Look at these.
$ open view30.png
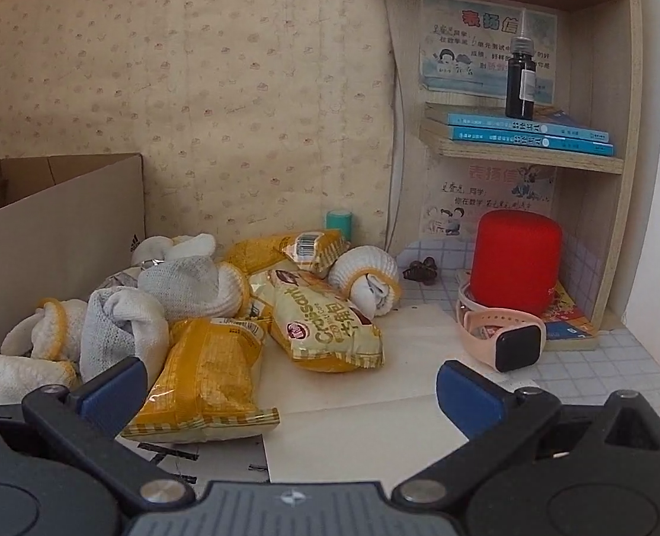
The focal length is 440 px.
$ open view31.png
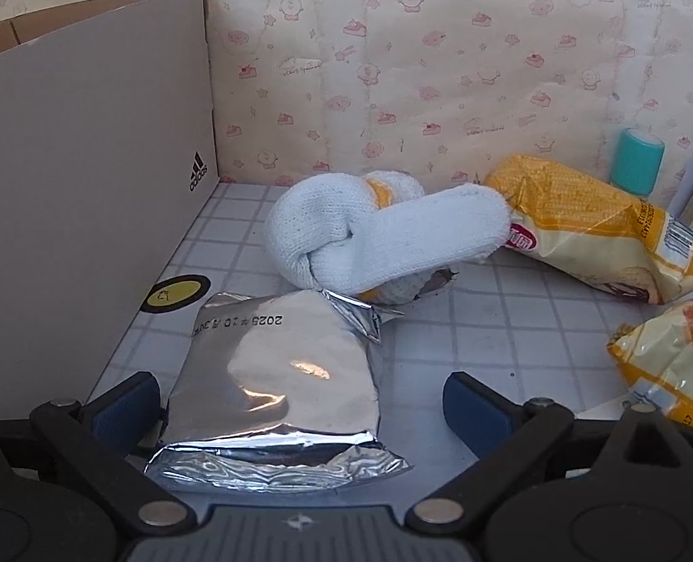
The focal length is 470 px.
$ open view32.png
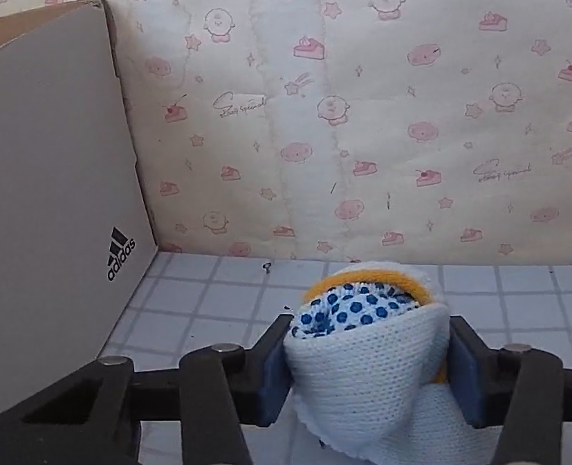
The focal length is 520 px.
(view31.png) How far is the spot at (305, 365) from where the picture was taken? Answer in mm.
132 millimetres
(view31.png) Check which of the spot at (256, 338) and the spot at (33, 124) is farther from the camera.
The spot at (256, 338)
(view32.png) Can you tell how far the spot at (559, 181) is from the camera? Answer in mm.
179 millimetres
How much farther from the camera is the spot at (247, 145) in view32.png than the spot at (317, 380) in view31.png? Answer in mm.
67 millimetres
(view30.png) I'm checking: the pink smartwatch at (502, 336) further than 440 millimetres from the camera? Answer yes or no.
No
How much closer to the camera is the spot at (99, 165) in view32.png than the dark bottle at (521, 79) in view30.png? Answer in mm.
111 millimetres
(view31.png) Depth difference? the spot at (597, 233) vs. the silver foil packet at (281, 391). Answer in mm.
45 millimetres
